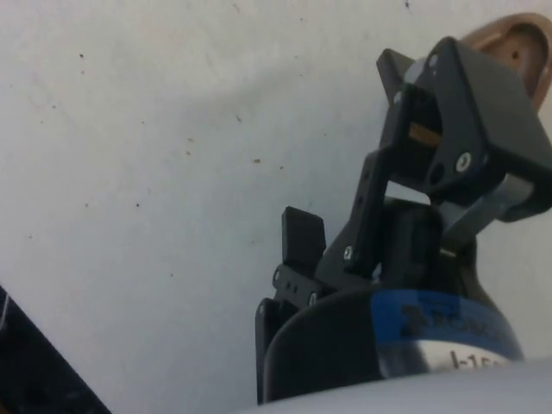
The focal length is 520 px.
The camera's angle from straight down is 31 degrees.
